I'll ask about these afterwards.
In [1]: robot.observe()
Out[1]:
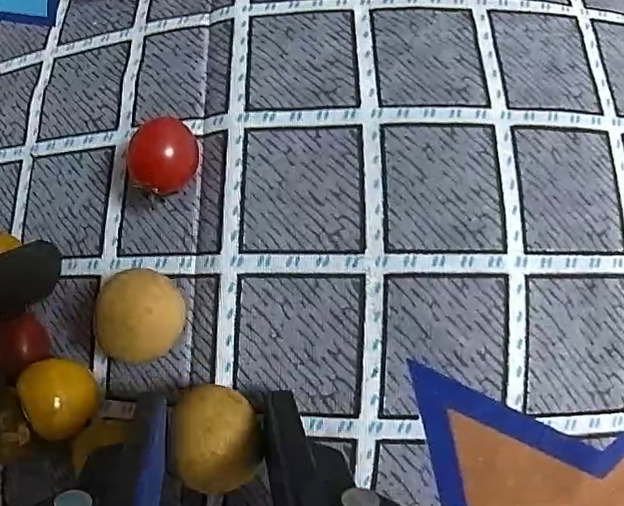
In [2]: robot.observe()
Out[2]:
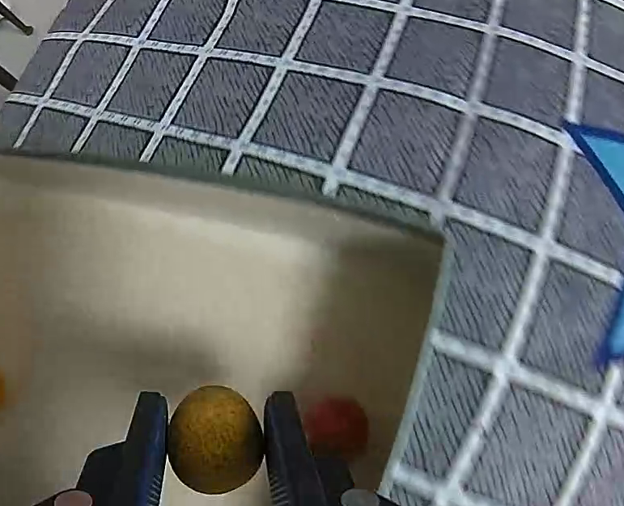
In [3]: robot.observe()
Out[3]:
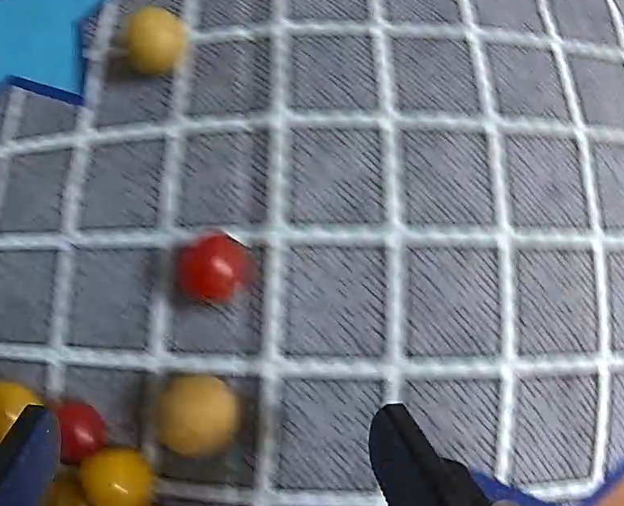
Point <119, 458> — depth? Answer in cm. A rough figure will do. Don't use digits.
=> Thirteen centimetres
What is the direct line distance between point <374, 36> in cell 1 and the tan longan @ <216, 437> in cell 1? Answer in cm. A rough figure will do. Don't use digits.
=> Thirteen centimetres
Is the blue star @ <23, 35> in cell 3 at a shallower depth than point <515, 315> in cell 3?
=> No
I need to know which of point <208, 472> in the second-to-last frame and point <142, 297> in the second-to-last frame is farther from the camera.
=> Point <142, 297> in the second-to-last frame
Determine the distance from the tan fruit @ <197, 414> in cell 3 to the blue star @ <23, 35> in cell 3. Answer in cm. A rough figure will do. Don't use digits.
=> Twenty centimetres
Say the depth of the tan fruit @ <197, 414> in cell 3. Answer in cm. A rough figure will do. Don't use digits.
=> Fourteen centimetres
